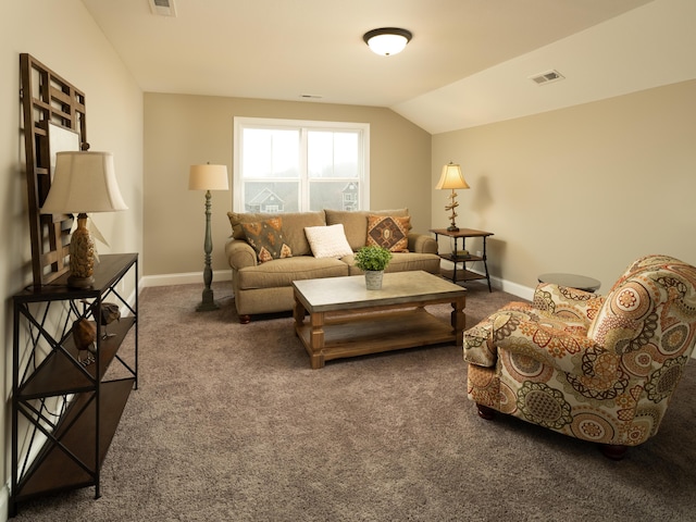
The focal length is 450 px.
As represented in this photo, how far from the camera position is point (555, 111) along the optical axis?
4285 mm

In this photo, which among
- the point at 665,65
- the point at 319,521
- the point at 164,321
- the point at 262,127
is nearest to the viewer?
the point at 319,521

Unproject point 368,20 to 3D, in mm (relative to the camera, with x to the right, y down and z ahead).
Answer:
(136, -1631, 3020)

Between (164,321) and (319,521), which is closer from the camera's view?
(319,521)

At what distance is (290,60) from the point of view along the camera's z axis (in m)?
3.95

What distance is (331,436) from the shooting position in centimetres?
221

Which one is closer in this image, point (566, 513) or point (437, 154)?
point (566, 513)

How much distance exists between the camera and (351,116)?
6020 mm

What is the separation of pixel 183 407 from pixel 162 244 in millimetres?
3378

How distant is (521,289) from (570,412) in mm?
2985

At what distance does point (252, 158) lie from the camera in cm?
576

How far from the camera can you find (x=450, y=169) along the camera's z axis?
5117mm

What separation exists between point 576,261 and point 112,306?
381cm

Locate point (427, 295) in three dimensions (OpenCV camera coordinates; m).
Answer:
(0.60, 0.26, 3.33)

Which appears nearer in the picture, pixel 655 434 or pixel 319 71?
pixel 655 434

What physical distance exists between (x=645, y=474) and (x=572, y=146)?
10.0 ft

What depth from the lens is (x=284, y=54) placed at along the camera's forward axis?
12.4 ft

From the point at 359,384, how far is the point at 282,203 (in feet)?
11.8

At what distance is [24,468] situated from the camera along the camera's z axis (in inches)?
70.1

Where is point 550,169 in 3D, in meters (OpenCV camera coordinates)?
(1.99, -0.90, 4.37)

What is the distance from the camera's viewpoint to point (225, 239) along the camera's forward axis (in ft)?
18.6

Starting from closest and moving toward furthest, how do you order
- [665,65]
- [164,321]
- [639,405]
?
1. [639,405]
2. [665,65]
3. [164,321]

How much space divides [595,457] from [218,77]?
4473 millimetres
